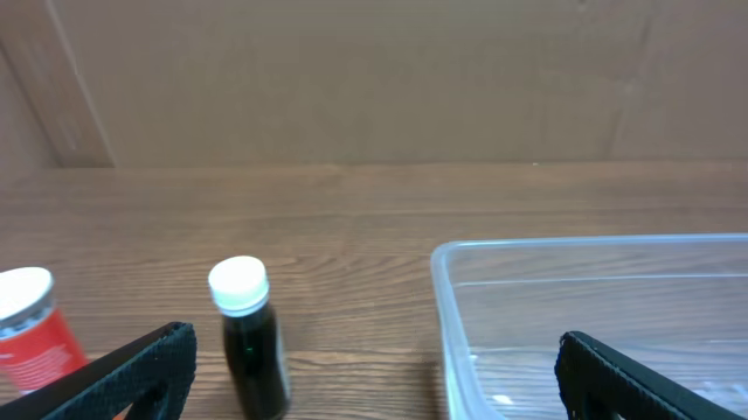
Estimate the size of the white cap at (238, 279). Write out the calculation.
Real size: about 3.4 cm
Edges: (232, 258), (248, 314)
Size in pixels = sqrt((248 - 232)^2 + (314 - 258)^2) = 58 px
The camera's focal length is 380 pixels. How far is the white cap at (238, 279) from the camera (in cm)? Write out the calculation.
Distance = focal length * real size / size in pixels = 380 * 3.4 / 58 = 22.3 cm
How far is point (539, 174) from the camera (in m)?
0.57
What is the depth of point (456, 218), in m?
0.47
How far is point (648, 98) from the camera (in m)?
0.56
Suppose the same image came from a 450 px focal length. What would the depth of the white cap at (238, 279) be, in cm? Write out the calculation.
Distance = focal length * real size / size in pixels = 450 * 3.4 / 58 = 26.4 cm
